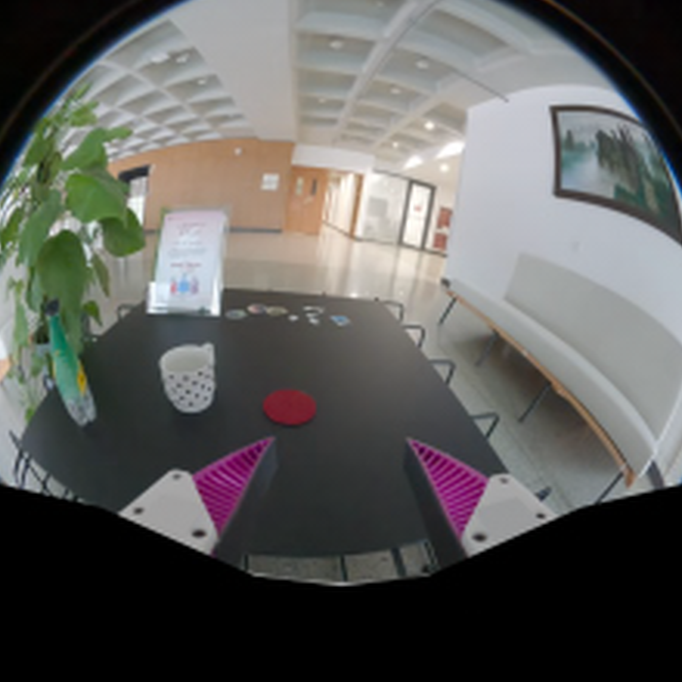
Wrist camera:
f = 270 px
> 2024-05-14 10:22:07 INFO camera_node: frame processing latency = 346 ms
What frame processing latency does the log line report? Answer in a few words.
346 ms
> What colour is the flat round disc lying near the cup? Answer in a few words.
Dark red
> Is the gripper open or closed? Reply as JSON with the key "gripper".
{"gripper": "open"}
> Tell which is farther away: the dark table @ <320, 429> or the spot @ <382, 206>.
the spot @ <382, 206>
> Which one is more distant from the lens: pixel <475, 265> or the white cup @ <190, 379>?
pixel <475, 265>
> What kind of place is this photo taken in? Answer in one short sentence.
It is a bright indoor lobby or hall with a bench along one wall.
